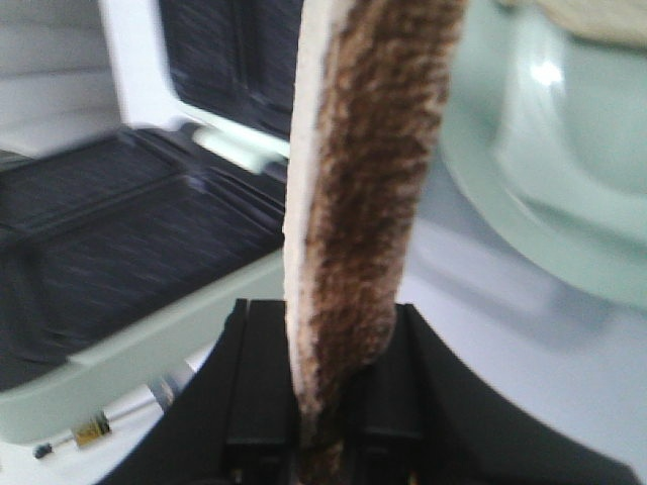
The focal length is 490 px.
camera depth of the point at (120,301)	204 mm.
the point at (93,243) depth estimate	253 mm.
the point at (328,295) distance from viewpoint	78 mm.
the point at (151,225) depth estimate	260 mm.
